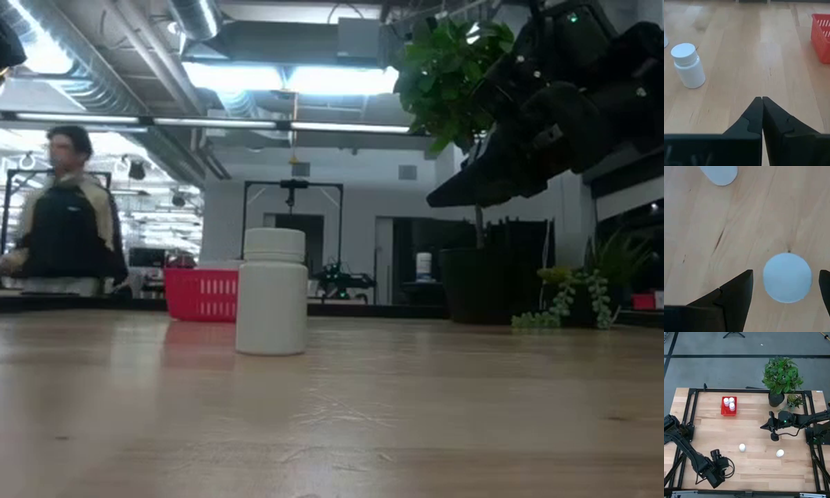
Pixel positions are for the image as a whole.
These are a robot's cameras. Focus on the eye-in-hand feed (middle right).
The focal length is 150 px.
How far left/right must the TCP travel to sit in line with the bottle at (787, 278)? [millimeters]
3 mm right
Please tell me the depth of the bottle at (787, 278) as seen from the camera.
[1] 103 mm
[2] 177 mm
1
